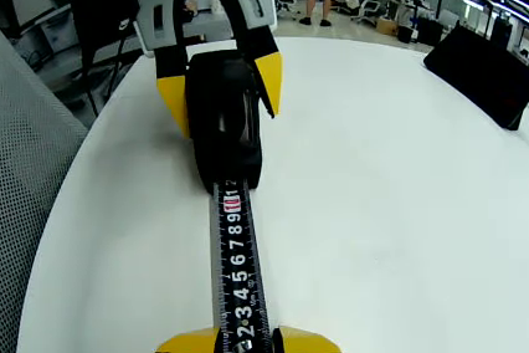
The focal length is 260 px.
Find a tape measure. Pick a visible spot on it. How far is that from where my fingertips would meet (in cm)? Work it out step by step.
Where the fingertips would meet: at (249, 325), depth ≈ 12.5 cm
Tape measure: at (244, 307), depth ≈ 12.6 cm
Ahead = object depth − fingertip depth = 12.6 − 12.5 = 0.1 cm
Right of the fingertips ≈ -0.3 cm
Down from the fingertips ≈ -1.0 cm
Total distance = √(ahead² + right² + down²) = √(0.1² + (-0.3)² + (-1.0)²) = 1.0 cm
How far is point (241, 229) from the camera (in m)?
0.154
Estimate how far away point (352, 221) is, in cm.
16.5
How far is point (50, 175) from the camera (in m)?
0.217
